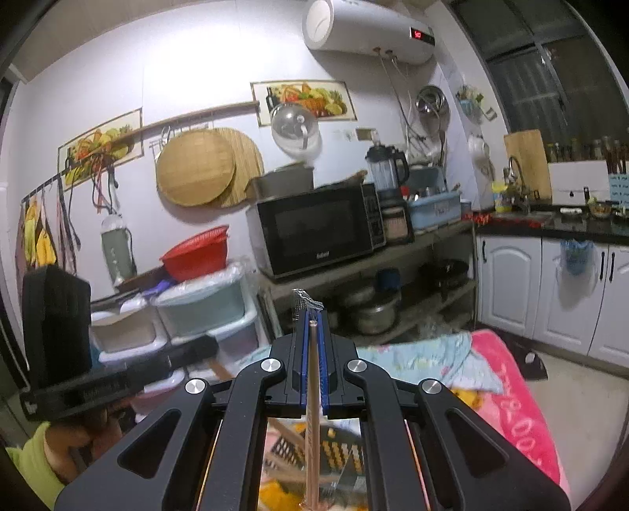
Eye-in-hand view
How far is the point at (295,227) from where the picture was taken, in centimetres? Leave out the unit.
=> 79.7
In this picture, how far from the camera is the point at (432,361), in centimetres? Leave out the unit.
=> 52.1
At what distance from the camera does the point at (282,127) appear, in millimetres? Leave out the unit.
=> 1066
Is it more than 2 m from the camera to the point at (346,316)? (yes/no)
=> no
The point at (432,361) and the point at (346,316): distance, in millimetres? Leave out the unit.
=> 573
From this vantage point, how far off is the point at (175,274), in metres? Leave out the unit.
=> 0.747
